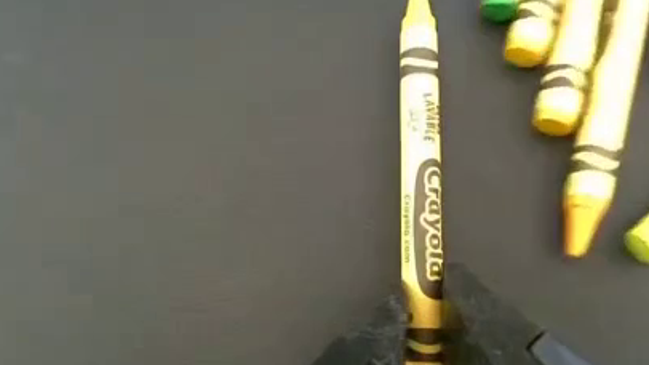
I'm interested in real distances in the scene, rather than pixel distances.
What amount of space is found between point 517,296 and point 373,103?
2.08 inches

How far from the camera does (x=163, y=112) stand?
4.85 inches

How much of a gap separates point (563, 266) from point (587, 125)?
1.20 inches

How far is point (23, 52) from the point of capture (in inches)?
5.14

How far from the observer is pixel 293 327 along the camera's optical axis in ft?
0.35

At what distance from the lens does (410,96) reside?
0.11 meters

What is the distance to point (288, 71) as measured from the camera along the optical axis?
4.84 inches

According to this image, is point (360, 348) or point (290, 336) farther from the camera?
point (290, 336)

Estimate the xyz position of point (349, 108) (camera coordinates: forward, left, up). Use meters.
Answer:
(0.119, -0.006, 0.017)

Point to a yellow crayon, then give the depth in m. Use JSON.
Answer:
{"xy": [421, 184], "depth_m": 0.106}

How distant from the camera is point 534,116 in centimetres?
11.4

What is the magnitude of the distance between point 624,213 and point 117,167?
11.3cm

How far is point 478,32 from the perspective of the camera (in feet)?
0.40

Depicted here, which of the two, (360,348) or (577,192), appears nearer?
(360,348)

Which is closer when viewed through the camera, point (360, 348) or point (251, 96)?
point (360, 348)

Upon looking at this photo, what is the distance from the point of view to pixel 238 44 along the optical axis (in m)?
0.13

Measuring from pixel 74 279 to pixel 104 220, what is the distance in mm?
14

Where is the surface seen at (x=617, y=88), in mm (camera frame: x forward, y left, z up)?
(107, -63, 20)
